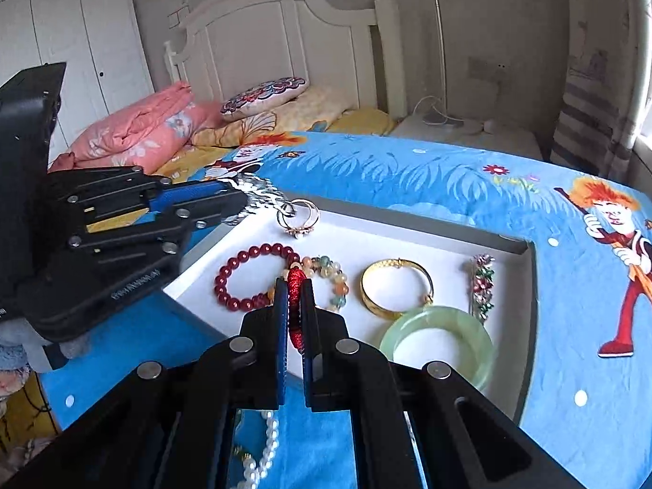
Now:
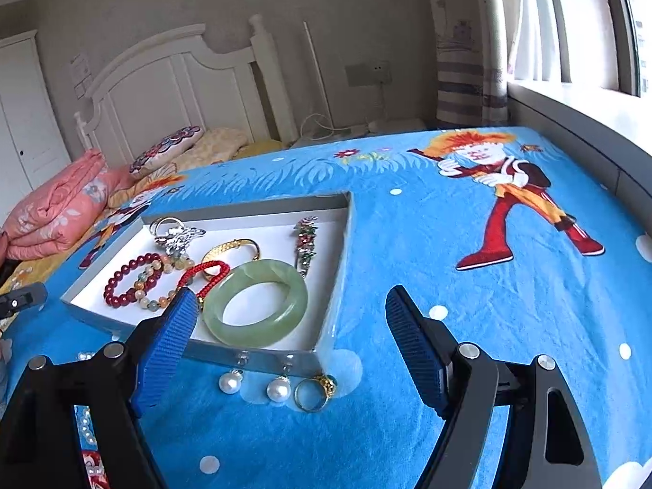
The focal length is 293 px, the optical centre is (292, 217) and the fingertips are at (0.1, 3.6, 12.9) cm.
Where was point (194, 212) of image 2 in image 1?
[342, 204]
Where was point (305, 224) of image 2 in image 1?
[482, 265]
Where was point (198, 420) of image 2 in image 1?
[355, 488]
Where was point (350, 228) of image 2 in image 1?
[538, 292]
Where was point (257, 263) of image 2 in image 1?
[441, 309]
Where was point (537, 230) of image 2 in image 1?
[650, 328]
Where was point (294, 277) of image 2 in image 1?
[487, 342]
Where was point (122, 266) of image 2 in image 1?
[239, 252]
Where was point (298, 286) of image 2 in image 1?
[492, 356]
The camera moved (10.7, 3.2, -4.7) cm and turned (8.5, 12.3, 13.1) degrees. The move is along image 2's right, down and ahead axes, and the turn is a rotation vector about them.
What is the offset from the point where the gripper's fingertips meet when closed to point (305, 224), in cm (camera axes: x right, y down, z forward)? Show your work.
Match in image 1: (482, 265)
Lens distortion: too large to triangulate
Depth by eye ≈ 27.2 cm
Right of the camera = (x − centre x) × depth ÷ focal length = (305 − 292) × 27.2 ÷ 293 = 1.2 cm
Down from the camera = (y − centre y) × depth ÷ focal length = (224 − 217) × 27.2 ÷ 293 = 0.6 cm
Offset = (right, down, depth) − fingertips = (1.2, 0.6, 27.2) − (0.1, 3.6, 12.9) = (1.1, -3.0, 14.3) cm
Between the fingers? no
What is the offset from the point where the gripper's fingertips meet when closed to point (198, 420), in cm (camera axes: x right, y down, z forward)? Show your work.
Match in image 1: (355, 488)
Lens distortion: too large to triangulate
Depth by eye ≈ 14.1 cm
Right of the camera ≈ -5.8 cm
Down from the camera ≈ 12.5 cm
Offset = (right, down, depth) − fingertips = (-5.8, 12.5, 14.1) − (0.1, 3.6, 12.9) = (-5.9, 8.9, 1.2) cm
Between the fingers? no
